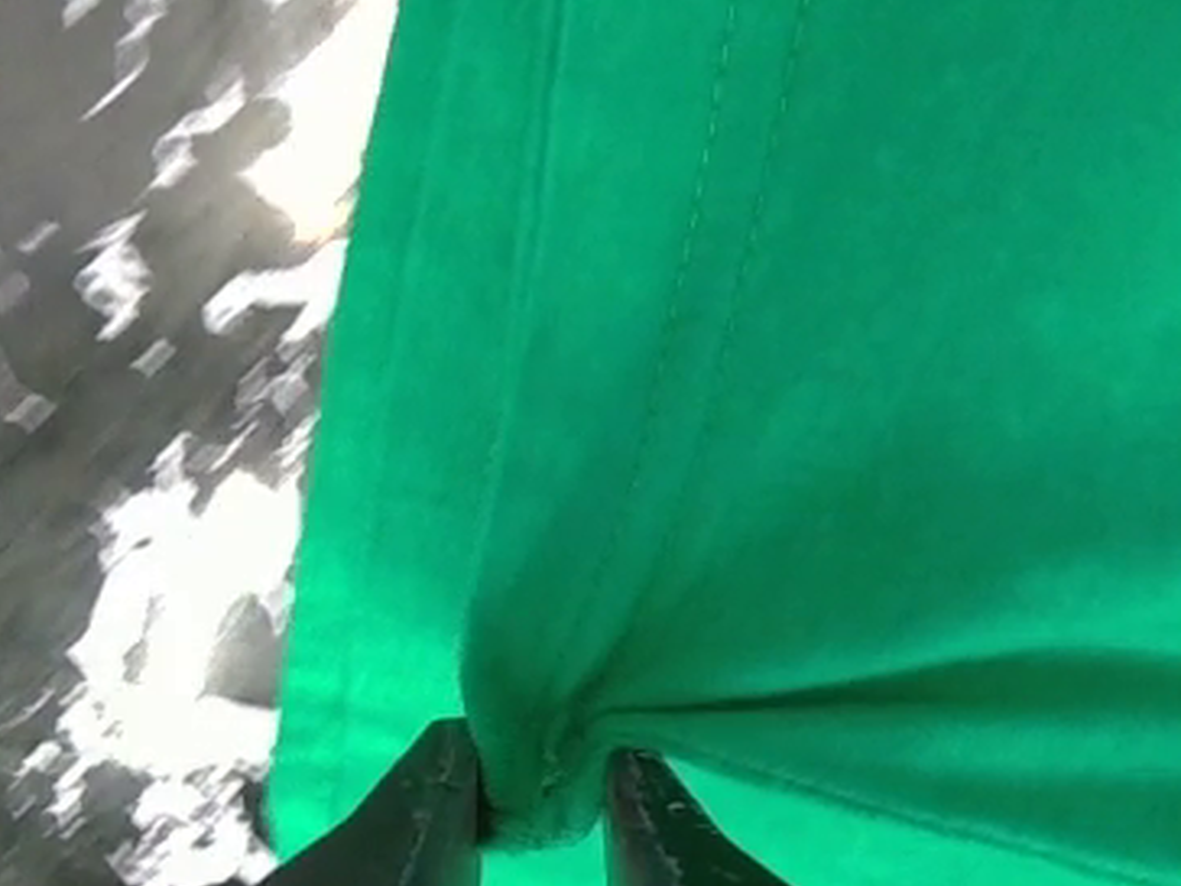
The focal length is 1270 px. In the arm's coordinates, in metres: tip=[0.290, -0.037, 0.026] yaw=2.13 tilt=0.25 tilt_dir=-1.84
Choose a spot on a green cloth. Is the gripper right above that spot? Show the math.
Green cloth: at (961, 339)
Where the gripper would land: (558, 707)
Offset right in the image ≈ 0.039 m
Offset up in the image ≈ 0.052 m
Image right, in the arm's axes = (cos(yaw), sin(yaw)) = (cos(2.13), sin(2.13)) = (-0.531, 0.848)
Image up, in the arm's axes = (-sin(yaw), cos(yaw)) = (-0.848, -0.531)
Move = offset right * image right + offset up * image up = 0.039 * (-0.531, 0.848) + 0.052 * (-0.848, -0.531) = (-0.065, 0.005) m
New position = tip + move = (0.290, -0.037) + (-0.065, 0.005) = (0.225, -0.032) m
Distance to move = sqrt((-0.065)^2 + 0.005^2) = 0.065 m
Lined up (within 0.02 m)? 0.065 >= 0.02, so no
